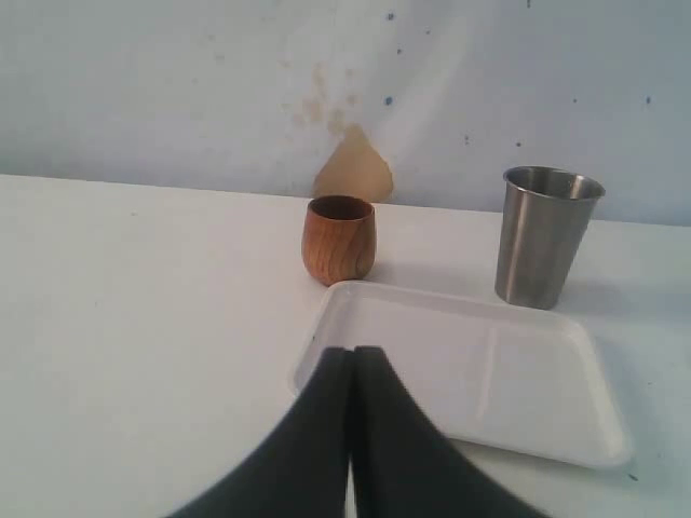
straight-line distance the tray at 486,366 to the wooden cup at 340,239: 167 millimetres
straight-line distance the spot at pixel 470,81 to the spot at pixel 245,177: 345 millimetres
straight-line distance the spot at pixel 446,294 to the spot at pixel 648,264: 277 millimetres
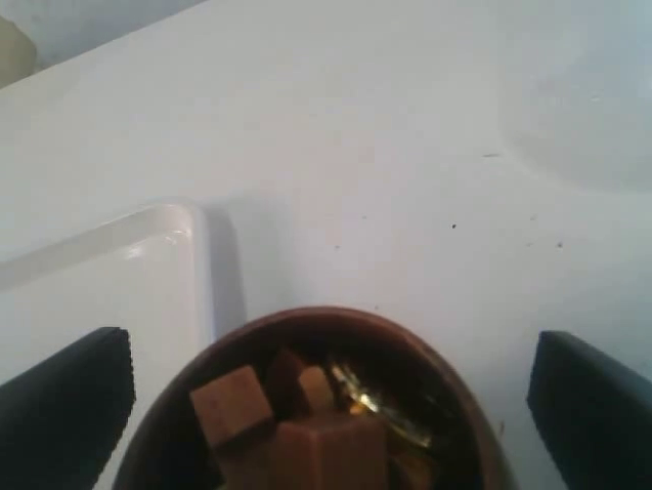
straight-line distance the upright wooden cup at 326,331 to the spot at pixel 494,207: 134 millimetres
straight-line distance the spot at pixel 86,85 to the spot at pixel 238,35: 129 millimetres
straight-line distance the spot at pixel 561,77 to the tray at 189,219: 202 millimetres
